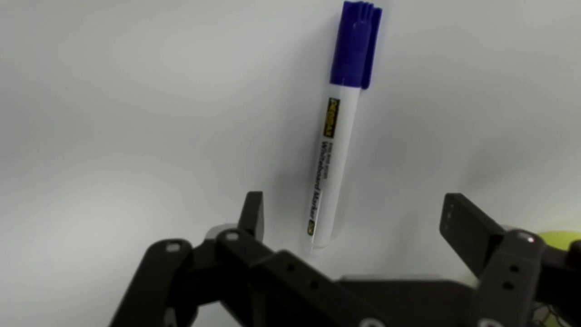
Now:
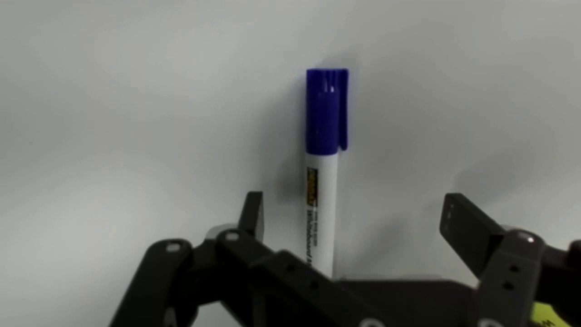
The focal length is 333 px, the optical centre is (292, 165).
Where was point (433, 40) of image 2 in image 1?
out of view
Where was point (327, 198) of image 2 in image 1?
[349, 130]
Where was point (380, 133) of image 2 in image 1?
[399, 68]
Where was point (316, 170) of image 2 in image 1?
[338, 100]
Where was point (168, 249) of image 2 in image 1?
on the gripper
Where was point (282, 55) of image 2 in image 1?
out of view
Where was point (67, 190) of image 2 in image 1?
[96, 132]
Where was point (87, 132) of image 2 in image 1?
[118, 72]
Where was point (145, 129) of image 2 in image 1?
[173, 68]
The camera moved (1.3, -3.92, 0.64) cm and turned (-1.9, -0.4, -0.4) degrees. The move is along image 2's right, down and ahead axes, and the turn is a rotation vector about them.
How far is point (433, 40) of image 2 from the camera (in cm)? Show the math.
Same point in image 1: out of view, so can't triangulate
Depth by eye ≈ 14.6 cm
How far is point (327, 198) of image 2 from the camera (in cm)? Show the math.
Same point in image 1: (349, 130)
Lens distortion: small
Corrected for the turn = (349, 130) rotated by (1.9, 0.4, 0.4) degrees = (352, 119)
Parallax in y = 119 - 198 = -79 px
Pixels from centre = 119 - 165 = -46 px
Depth = (focal length · move down - pixels from centre · move ahead) / parallax = (333 · (-3.92) - (-46) · 0.64) / (-79) = (-1305.36 - (-29.44)) / (-79) = -1275.92 / (-79) = 16.2 cm
